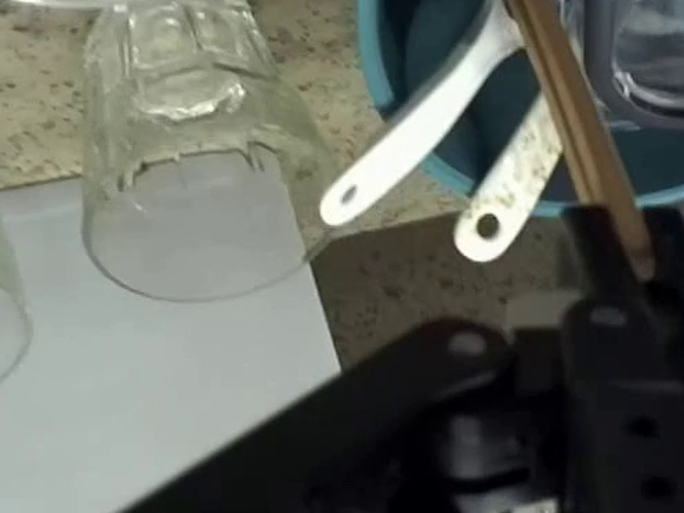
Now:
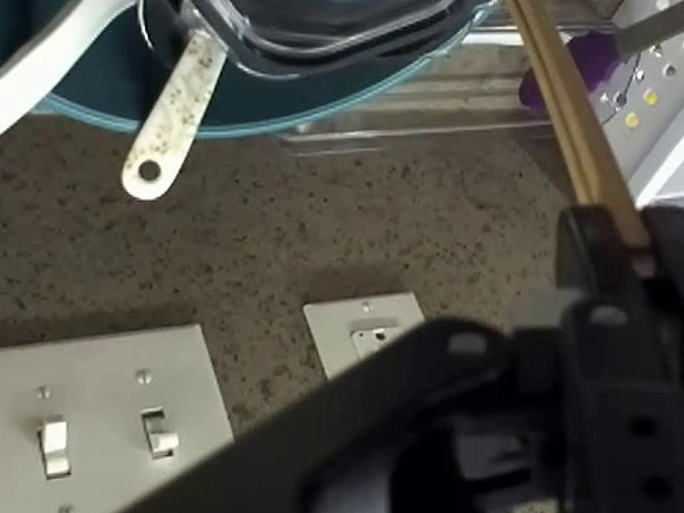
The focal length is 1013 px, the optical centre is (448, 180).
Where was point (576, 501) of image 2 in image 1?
on the gripper
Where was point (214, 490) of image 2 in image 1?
on the gripper
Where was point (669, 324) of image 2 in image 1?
on the gripper
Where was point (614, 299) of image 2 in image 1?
on the gripper
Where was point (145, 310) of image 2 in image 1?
hidden
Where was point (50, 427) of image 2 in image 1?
out of view
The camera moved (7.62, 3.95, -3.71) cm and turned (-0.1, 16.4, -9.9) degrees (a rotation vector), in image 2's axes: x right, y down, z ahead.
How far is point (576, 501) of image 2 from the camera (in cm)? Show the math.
In image 1: it moves with the camera, so can't triangulate
Depth ≈ 9.0 cm
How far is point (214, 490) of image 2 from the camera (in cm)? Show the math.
In image 1: it moves with the camera, so can't triangulate
Depth ≈ 9.6 cm
